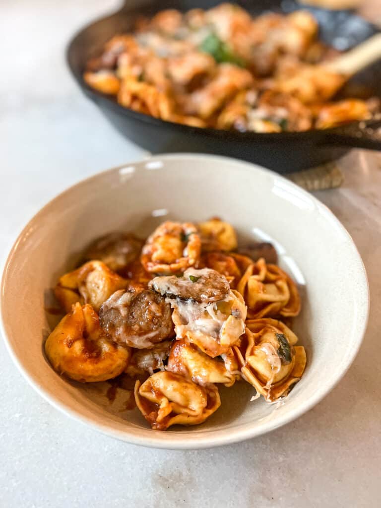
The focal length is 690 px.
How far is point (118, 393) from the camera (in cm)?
35.4
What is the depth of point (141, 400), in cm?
34.3
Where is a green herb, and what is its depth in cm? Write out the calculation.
Position in the image: (220, 50)
Edge pixels: (204, 39), (244, 66)
Apparent span = √((244 − 204)² + (66 − 39)²) = 48 px
Actual span ≈ 4.0 cm
Depth = focal length × actual span ÷ apparent span = 690 × 4.0 ÷ 48 = 57.5 cm
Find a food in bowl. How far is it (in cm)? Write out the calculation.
Position in the image: (178, 319)
Edge pixels: (63, 309), (290, 325)
Apparent span = √((290 − 63)² + (325 − 309)²) = 228 px
Actual span ≈ 11.8 cm
Depth = focal length × actual span ÷ apparent span = 690 × 11.8 ÷ 228 = 35.7 cm
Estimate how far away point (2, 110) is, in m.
0.555
